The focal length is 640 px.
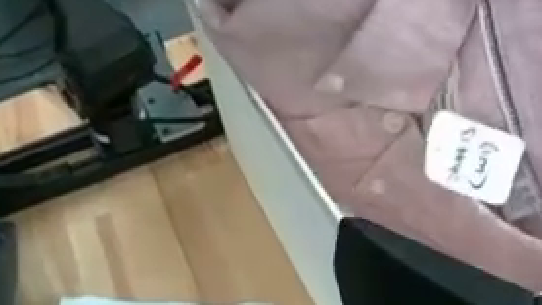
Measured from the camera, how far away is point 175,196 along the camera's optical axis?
0.64m

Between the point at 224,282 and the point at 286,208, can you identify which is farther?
the point at 224,282

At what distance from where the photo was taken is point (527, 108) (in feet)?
1.13

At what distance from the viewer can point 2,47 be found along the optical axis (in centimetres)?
207.2

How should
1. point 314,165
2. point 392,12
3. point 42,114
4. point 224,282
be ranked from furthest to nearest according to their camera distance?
point 42,114 > point 224,282 > point 314,165 > point 392,12

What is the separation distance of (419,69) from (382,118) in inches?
1.47

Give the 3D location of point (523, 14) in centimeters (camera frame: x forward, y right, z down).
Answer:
(32.8, 11.4, -6.4)

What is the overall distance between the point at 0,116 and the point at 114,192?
0.21 meters

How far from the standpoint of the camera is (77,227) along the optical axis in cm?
62.0

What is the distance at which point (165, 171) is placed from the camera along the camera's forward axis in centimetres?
66.4

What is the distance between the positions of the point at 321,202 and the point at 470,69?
0.10 m

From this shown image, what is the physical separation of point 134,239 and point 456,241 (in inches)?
13.09

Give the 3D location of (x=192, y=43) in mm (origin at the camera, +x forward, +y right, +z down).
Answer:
(790, -98, -135)

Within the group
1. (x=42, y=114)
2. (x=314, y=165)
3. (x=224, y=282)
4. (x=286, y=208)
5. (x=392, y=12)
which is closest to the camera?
(x=392, y=12)

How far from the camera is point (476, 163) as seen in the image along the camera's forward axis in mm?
358

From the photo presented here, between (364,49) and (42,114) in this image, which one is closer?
(364,49)

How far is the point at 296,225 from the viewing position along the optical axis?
468mm

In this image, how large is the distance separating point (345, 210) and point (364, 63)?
88 millimetres

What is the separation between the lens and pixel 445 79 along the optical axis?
346mm

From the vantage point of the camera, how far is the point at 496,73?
0.34 meters

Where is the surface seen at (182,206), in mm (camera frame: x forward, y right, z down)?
(631, -88, 53)

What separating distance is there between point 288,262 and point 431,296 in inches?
19.67

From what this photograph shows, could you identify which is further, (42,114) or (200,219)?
(42,114)
